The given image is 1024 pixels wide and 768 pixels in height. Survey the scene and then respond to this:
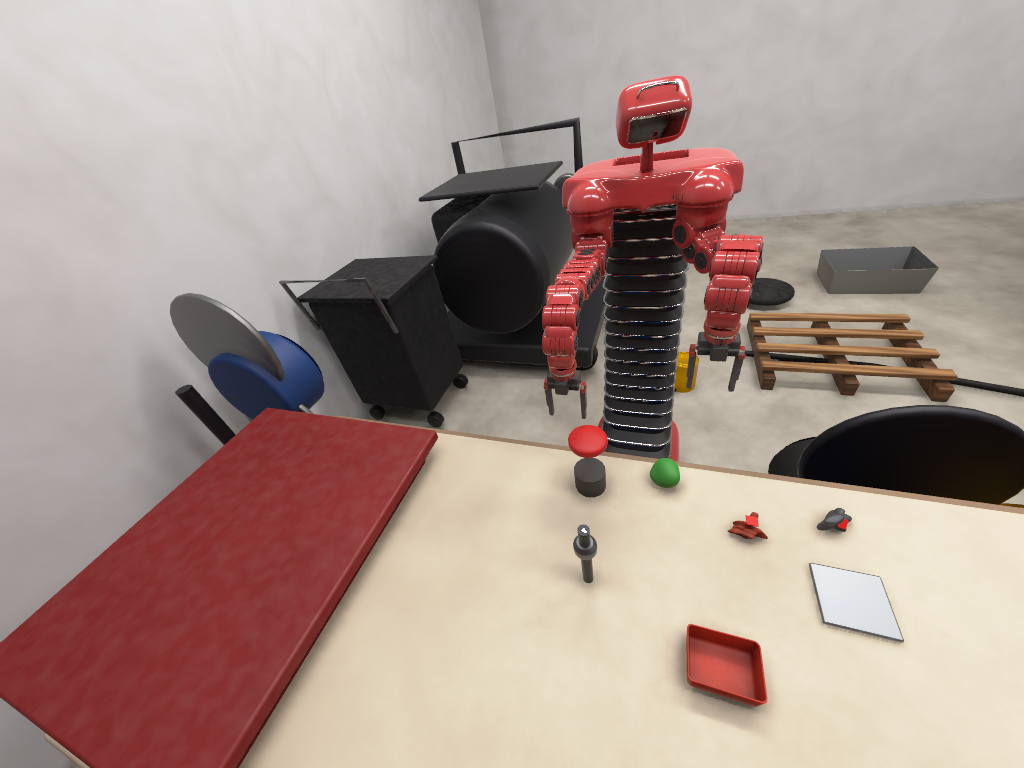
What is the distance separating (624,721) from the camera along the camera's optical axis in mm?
722

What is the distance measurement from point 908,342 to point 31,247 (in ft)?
14.69

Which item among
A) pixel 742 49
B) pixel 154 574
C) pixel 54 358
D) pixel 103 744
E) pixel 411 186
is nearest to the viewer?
pixel 103 744

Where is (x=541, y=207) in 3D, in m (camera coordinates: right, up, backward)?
(0.217, 1.301, -2.813)

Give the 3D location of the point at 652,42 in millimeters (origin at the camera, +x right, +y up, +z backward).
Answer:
(1507, 3662, -4093)

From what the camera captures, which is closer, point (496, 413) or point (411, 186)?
point (496, 413)

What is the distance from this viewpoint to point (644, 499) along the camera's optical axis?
107.1 centimetres

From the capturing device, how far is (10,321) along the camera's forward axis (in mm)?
1338

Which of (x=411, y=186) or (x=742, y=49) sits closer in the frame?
(x=411, y=186)

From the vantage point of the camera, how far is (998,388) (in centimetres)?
219.2

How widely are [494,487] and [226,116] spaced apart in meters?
2.30

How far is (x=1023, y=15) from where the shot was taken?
10.716 feet

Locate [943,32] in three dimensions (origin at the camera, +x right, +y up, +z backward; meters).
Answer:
(3.904, 3.180, -3.453)

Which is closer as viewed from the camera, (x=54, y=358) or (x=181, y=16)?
(x=54, y=358)

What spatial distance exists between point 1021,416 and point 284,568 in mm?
3530

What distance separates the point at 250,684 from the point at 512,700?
54.8cm

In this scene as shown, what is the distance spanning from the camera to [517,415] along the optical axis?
2744 millimetres

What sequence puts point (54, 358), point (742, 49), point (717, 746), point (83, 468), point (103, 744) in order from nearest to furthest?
1. point (717, 746)
2. point (103, 744)
3. point (54, 358)
4. point (83, 468)
5. point (742, 49)

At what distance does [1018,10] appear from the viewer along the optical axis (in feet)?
10.69

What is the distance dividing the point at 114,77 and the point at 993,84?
6.59 meters

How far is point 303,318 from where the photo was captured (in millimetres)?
2436

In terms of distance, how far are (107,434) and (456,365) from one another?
6.075ft

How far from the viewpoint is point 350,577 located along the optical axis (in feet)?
3.19
